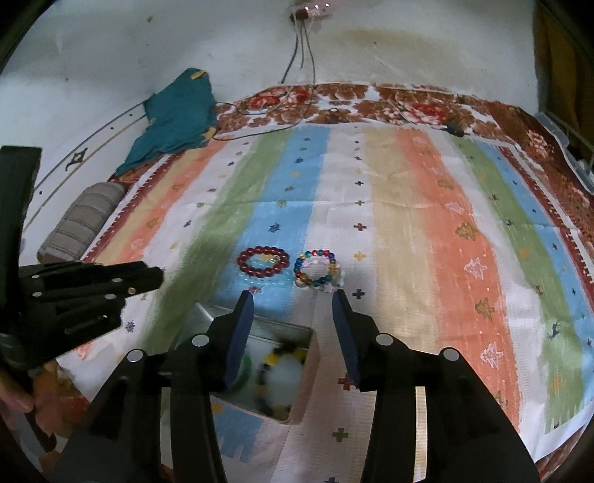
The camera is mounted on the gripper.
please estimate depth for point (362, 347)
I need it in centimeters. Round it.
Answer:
That's 8 centimeters.
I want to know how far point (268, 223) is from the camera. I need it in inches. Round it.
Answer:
15 inches from the camera.
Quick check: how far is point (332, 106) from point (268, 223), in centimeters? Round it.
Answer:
About 62 centimeters apart.
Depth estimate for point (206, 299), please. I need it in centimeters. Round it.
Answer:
Maybe 30 centimeters.
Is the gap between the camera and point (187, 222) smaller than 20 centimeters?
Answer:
No.
